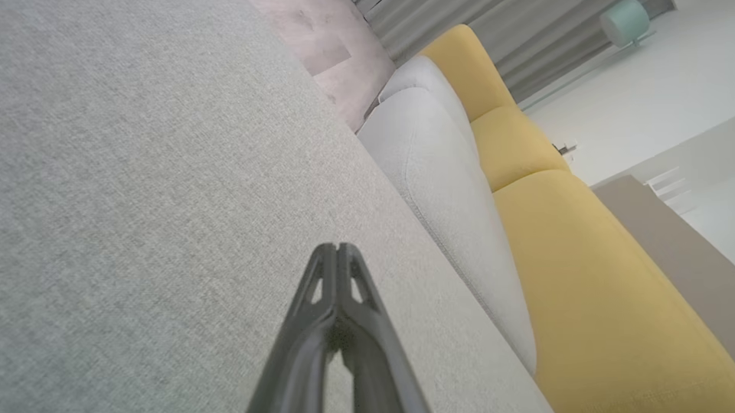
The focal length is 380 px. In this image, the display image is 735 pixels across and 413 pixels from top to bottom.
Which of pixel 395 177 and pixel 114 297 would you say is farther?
pixel 395 177

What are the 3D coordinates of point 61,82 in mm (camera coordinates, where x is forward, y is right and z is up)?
(149, -132, 54)

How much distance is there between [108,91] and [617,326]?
1.006m

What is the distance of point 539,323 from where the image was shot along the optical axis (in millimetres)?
958

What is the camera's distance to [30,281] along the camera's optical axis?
0.106 metres

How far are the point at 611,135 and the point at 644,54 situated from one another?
1.093m

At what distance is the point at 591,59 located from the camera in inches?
130.14

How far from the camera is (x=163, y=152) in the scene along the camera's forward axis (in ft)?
0.571

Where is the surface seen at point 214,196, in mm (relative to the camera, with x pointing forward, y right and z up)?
(186, -79, 5)

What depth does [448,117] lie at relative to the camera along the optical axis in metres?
1.455

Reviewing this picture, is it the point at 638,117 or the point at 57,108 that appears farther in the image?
the point at 638,117

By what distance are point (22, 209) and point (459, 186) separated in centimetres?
83.4

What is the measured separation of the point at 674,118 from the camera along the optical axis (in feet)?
6.215

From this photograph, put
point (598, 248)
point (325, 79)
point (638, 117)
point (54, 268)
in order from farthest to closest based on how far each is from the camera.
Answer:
point (638, 117) > point (325, 79) > point (598, 248) > point (54, 268)

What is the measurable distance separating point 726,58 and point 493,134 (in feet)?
4.008

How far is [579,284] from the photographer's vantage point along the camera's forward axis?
0.999 metres

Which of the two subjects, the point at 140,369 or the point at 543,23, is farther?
the point at 543,23

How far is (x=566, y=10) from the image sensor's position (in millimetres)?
3194

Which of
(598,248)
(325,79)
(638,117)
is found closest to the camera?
(598,248)

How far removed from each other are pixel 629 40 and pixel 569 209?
7.355ft

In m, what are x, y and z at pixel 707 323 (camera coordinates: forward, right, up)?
(1.048, 0.940, -0.323)

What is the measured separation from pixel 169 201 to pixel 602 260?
1136 mm

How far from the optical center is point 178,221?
16.1cm
